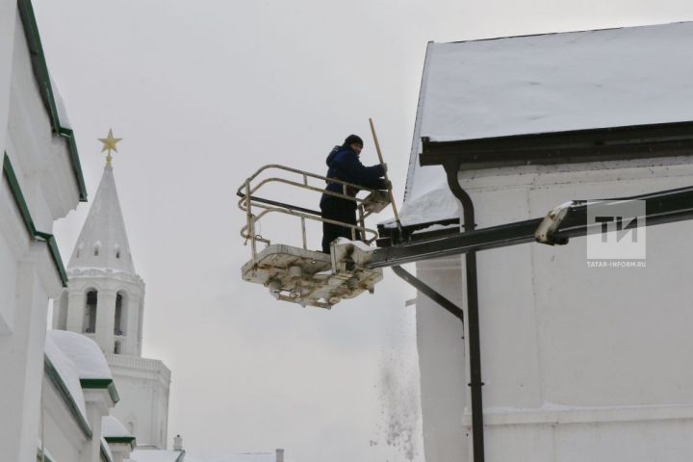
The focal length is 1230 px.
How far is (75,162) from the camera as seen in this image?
9883 millimetres

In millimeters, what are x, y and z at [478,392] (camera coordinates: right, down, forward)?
(1144, 1394, 10664)

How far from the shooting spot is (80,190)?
10.4 meters

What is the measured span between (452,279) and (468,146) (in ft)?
6.82

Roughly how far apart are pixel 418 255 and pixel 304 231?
230cm

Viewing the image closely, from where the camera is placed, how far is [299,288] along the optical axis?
35.9ft

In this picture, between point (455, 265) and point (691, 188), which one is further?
point (455, 265)

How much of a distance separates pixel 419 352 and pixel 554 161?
2.66 m

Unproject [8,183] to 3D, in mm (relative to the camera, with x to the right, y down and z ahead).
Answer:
(-2276, -321, 8297)

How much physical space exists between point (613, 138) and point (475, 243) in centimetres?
325

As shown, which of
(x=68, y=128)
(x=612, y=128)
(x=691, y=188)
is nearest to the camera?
(x=691, y=188)

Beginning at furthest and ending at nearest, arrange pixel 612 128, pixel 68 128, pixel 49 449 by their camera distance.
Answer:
pixel 49 449 > pixel 612 128 > pixel 68 128

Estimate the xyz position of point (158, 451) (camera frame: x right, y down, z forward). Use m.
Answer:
(-9.97, 11.71, 65.38)

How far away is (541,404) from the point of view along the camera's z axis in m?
10.6

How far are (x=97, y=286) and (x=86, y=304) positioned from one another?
6.10 feet

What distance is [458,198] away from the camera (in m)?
11.2

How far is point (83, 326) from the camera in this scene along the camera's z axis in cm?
6688

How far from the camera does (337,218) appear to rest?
458 inches

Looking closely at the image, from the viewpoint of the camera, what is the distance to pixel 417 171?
13359 millimetres

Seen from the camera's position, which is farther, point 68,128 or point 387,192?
point 387,192

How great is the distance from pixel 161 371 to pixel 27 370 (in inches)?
2434

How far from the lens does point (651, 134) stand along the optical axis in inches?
433

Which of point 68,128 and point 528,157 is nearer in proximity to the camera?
point 68,128
